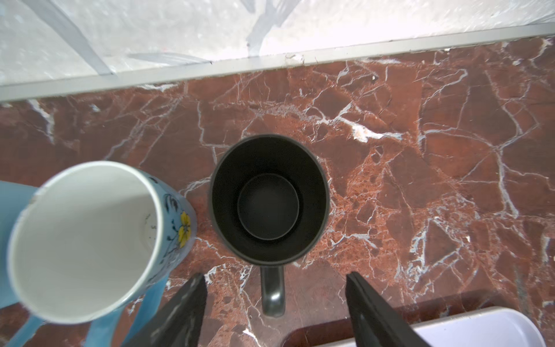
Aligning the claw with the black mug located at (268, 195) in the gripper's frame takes 0.6 centimetres to the left and 3.2 centimetres down.
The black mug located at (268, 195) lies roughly 12.8 centimetres from the fingertips.
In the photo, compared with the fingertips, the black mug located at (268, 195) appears higher.
